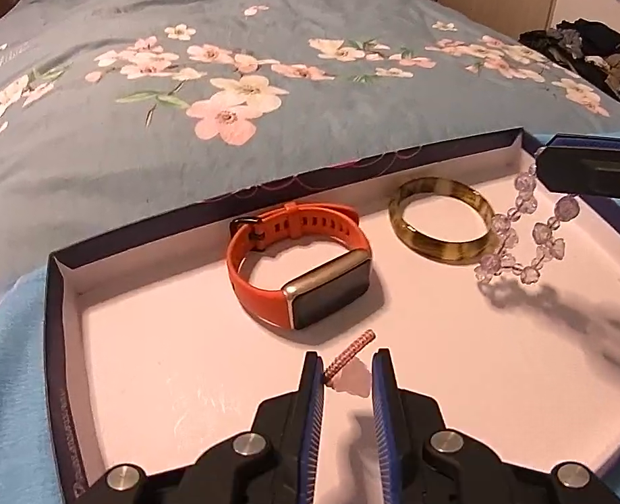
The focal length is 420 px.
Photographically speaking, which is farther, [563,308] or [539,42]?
[539,42]

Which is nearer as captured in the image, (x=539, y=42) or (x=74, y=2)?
(x=74, y=2)

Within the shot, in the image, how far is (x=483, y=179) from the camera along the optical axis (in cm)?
25.6

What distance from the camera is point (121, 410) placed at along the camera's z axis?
0.150 meters

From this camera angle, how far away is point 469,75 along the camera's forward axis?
607mm

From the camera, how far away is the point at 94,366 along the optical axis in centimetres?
16.3

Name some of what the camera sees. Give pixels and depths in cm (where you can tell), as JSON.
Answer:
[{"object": "tortoiseshell bangle", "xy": [439, 229]}, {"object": "small pink sparkly hair clip", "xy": [347, 357], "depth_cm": 14.0}, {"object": "orange smartwatch", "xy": [299, 270]}]

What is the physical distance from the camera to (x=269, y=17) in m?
0.853

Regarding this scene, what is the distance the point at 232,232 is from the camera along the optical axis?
20.0 cm

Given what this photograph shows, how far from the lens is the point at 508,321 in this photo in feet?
0.590

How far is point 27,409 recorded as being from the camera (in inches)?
5.63

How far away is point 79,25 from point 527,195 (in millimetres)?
984

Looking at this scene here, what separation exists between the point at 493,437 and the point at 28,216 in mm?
388

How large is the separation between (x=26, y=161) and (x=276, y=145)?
27.1cm

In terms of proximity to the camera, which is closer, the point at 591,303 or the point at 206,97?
the point at 591,303

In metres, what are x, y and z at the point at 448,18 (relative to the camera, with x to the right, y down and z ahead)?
(0.338, -0.595, 0.891)

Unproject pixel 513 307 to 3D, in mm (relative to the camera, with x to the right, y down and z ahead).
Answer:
(99, 27, 185)

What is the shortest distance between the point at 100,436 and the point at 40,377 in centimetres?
4.4
